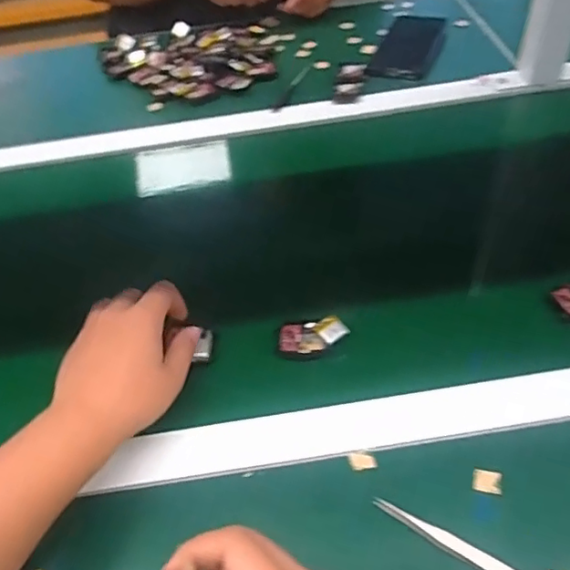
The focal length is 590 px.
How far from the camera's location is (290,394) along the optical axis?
0.564 meters

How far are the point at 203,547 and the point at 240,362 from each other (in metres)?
0.297

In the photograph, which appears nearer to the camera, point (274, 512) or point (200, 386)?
point (274, 512)

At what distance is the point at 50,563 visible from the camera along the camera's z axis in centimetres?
36.9

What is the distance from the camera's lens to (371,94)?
2.464 feet

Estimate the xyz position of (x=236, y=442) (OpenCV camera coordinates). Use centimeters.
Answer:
(-3.5, 11.6, 42.3)

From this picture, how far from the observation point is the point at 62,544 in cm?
37.7

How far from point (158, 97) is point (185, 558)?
0.651 metres

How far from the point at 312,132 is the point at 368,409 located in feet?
1.417

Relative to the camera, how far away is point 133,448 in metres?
0.416

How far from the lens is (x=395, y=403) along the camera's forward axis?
0.441 meters

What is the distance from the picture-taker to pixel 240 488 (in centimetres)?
39.5

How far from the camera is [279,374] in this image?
0.565 m

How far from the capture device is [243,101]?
76.4cm

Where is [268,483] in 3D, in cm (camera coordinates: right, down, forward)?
(-1.1, 13.8, 39.8)

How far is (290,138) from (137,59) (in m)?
0.272

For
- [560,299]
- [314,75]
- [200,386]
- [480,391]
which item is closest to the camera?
[480,391]

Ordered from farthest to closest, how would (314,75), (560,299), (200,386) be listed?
1. (314,75)
2. (200,386)
3. (560,299)

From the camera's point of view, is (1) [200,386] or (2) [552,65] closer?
(1) [200,386]

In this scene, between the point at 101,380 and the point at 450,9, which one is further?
the point at 450,9

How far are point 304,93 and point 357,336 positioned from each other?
355 mm

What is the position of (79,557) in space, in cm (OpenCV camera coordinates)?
(-13.4, 17.9, 37.1)

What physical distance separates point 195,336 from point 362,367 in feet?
0.588
